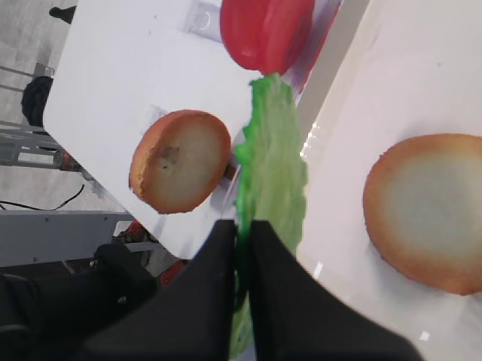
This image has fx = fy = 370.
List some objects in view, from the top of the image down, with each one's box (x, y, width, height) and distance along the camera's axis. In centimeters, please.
1. red tomato: [221, 0, 94, 75]; 25.7 cm
2. white tray: [297, 0, 185, 361]; 26.8 cm
3. bread bun: [130, 110, 100, 104]; 30.4 cm
4. bread bun: [363, 134, 119, 161]; 23.2 cm

